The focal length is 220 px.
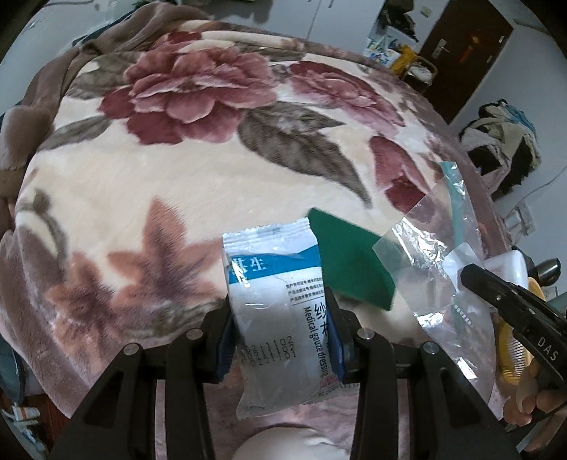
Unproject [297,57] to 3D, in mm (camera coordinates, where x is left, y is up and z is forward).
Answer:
(-52, 635, 636)

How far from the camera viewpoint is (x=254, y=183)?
12.41 inches

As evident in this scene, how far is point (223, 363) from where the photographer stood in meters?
0.070

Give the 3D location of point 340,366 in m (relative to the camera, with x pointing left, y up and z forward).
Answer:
(-0.021, -0.049, 0.068)

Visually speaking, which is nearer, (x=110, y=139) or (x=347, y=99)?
(x=110, y=139)

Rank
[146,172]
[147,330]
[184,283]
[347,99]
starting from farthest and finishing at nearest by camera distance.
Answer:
[347,99] → [146,172] → [184,283] → [147,330]

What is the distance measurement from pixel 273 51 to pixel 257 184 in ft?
2.167

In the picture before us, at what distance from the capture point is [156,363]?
0.202ft

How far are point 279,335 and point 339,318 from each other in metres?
0.028

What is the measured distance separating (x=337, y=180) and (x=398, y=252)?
240 millimetres

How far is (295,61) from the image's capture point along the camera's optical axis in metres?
0.621

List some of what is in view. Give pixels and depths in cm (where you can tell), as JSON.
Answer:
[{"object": "clear bag", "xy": [441, 269]}, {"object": "gauze packet", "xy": [275, 306], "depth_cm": 9.3}]

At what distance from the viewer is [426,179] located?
1.479 ft

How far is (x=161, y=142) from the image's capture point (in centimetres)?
34.2

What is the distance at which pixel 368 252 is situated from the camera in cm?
27.6

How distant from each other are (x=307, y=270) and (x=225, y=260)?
0.038m

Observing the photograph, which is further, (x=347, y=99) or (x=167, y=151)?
(x=347, y=99)

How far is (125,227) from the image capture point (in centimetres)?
24.2
